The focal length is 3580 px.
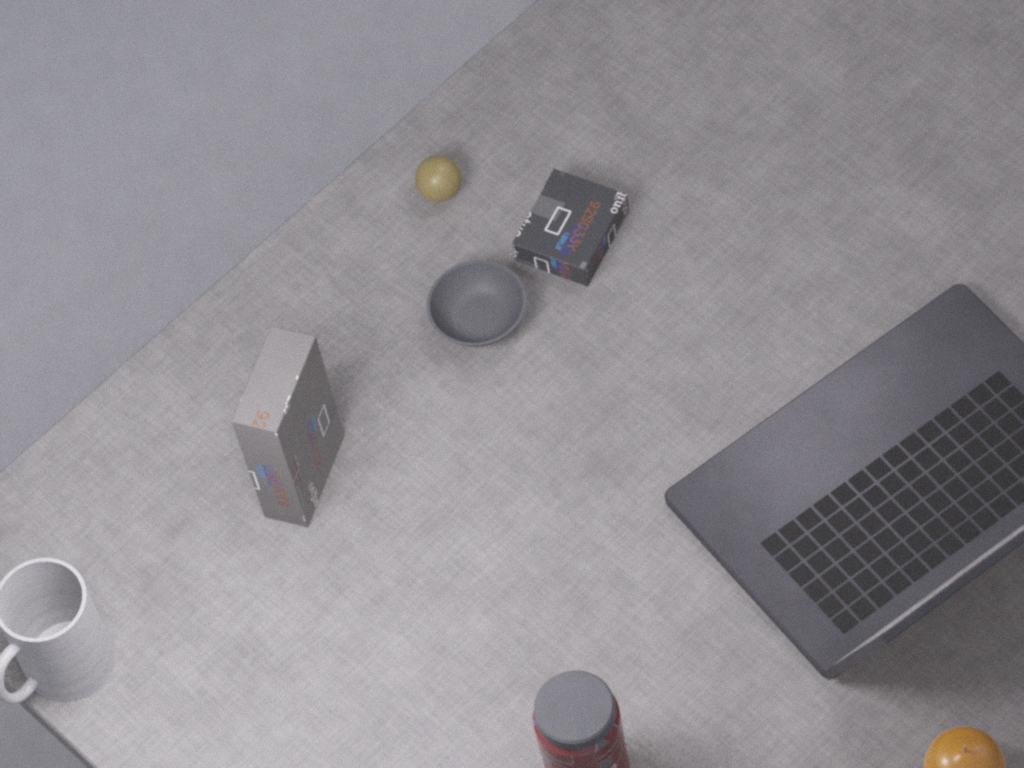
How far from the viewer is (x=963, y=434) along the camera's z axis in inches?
120.74

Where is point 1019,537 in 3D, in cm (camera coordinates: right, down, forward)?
(39.7, 12.0, 280.1)

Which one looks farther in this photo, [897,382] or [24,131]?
[24,131]

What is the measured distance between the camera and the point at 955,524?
302.3 centimetres

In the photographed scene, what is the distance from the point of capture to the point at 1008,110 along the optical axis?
3.247 metres

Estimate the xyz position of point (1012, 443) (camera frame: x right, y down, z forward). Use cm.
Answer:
(42.7, 5.1, 305.7)

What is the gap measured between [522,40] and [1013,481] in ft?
2.153

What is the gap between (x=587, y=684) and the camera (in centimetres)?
284.5

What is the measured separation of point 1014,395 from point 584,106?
50.2cm

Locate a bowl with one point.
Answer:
(476, 303)

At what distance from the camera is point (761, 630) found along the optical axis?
3.007m

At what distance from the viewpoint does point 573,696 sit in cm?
284.1

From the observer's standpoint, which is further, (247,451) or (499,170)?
(499,170)

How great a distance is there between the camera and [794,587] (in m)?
3.010

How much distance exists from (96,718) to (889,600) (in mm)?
676

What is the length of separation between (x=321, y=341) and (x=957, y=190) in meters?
0.586

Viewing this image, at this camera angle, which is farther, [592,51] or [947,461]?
[592,51]

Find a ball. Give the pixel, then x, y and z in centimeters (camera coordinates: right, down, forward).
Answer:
(438, 178), at (-6.6, -18.5, 322.9)

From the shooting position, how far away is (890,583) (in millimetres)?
3002
